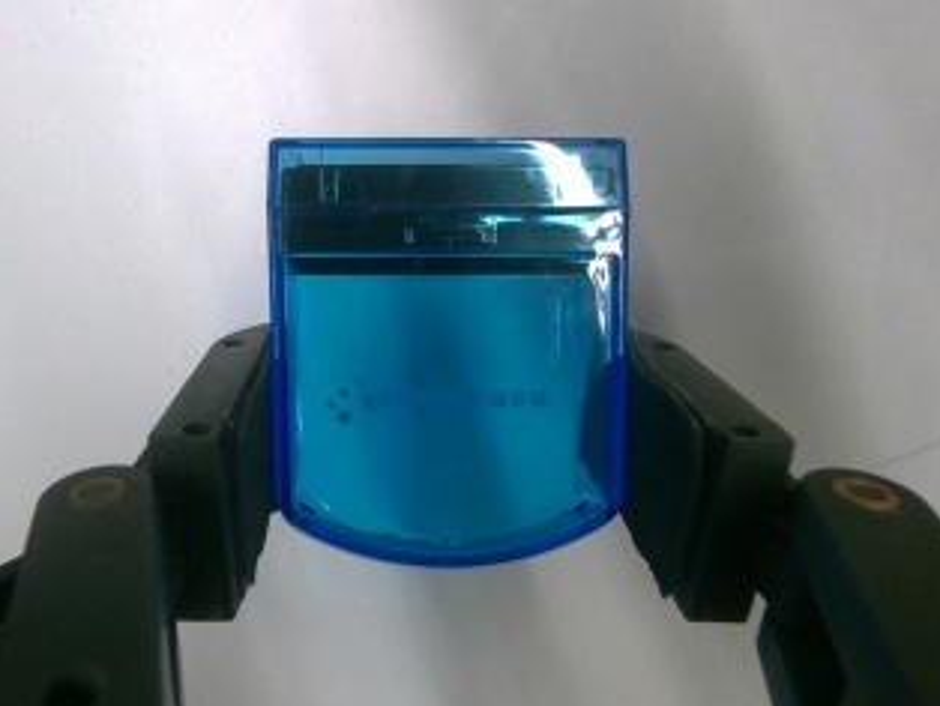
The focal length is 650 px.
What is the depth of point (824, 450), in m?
0.142
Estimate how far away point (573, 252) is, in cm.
8.7
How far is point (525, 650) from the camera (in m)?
0.145
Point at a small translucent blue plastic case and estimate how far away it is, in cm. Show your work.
Location: (447, 240)
Edges: (449, 142), (449, 563)
Span in the image = 563 - 142 = 421 px
Real span ≈ 5.6 cm
Depth = focal length · real span / span in the image = 650 · 5.6 / 421 = 8.6 cm
